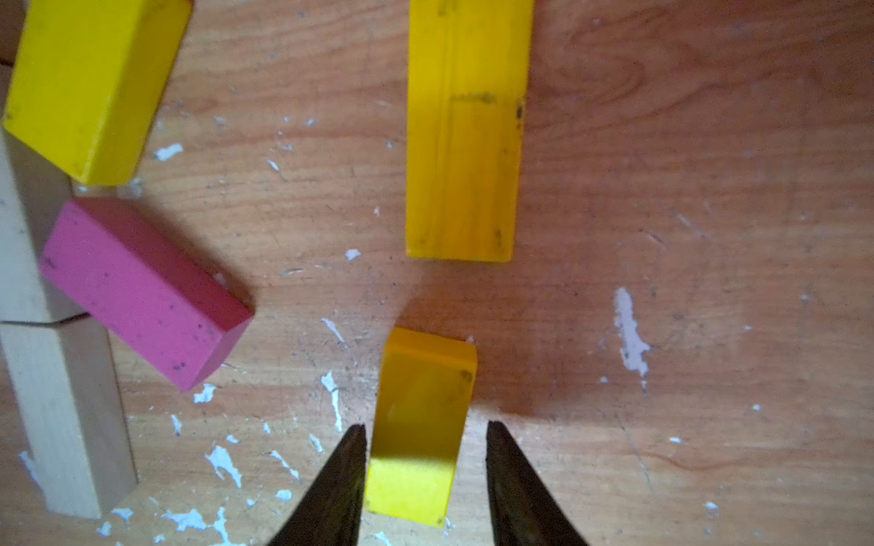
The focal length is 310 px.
need to line up on the small yellow block at (426, 378), how much each way
[centimetres]
left: 0.1 cm; up: 1.8 cm
How far in front of the end effector tip, along its axis, is the small yellow block at (426, 378), in centimetres?
0.6 cm
sideways and vertical correction to aim the gripper at the magenta block at (142, 292)?
(A) right: 9.1 cm; down: 3.8 cm
(B) left: 9.1 cm; down: 3.8 cm
(C) right: 9.1 cm; up: 3.8 cm
(D) left: 9.1 cm; up: 3.8 cm
D
Tell me the distance between the camera and the magenta block at (142, 292).
(A) 9.7 cm
(B) 23.5 cm
(C) 15.1 cm
A
